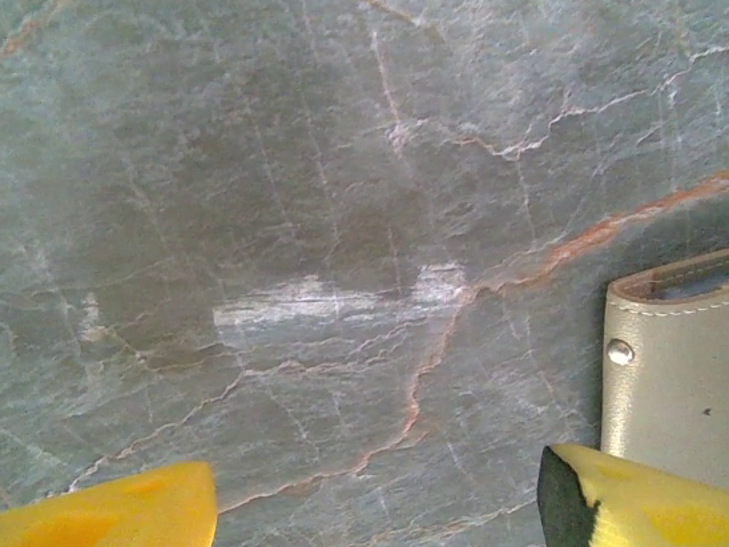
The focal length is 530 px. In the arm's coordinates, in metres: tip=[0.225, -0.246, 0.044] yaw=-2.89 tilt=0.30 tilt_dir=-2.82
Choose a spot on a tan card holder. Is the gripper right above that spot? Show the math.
Tan card holder: pixel (701, 362)
Where the gripper would land: (334, 369)
Offset right in the image ≈ 0.087 m
Offset up in the image ≈ -0.003 m
Image right, in the arm's axes = (cos(yaw), sin(yaw)) = (cos(-2.89), sin(-2.89)) = (-0.969, -0.249)
Image up, in the arm's axes = (-sin(yaw), cos(yaw)) = (0.249, -0.969)
Move = offset right · image right + offset up · image up = 0.087 · (-0.969, -0.249) + (-0.003) · (0.249, -0.969) = (-0.085, -0.019) m
Goal = tip + move = (0.225, -0.246) + (-0.085, -0.019) = (0.140, -0.265) m
Distance to move = √((-0.085)² + (-0.019)²) = 0.087 m
Lined up (within 0.02 m)? 0.087 ≥ 0.02, so no
